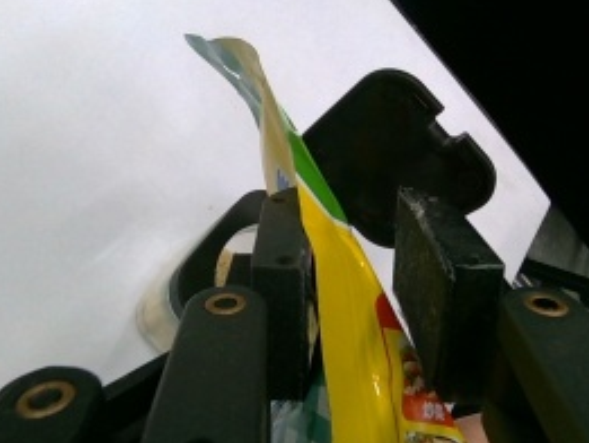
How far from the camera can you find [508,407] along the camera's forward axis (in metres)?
0.074

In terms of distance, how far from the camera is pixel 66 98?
0.283 metres

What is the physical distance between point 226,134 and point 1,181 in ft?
0.443

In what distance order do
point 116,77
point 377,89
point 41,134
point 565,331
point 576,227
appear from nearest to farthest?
point 565,331
point 377,89
point 41,134
point 116,77
point 576,227

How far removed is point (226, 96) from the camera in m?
0.338

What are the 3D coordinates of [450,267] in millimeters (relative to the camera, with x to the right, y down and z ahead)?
(25, 7, 78)

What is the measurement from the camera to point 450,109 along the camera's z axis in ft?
1.500

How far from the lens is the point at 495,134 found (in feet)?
1.579

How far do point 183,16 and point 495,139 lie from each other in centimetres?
31.4

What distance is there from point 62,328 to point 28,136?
10.5 centimetres

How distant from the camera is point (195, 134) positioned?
0.317 metres

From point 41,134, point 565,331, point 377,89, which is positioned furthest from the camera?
point 41,134

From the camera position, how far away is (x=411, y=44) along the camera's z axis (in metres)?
0.459

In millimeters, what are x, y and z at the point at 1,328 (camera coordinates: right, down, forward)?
(-140, 51, 235)

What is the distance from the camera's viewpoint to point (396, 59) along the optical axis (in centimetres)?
44.1

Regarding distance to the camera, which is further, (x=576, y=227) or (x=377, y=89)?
(x=576, y=227)

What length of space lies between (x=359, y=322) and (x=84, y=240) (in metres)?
0.212

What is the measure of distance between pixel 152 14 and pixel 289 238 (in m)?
0.291

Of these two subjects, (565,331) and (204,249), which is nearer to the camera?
(565,331)

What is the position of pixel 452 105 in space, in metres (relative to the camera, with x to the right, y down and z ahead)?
(0.150, -0.110, 0.461)

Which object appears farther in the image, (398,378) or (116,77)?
(116,77)

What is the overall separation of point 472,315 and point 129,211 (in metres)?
0.238

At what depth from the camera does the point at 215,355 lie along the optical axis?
6.3cm
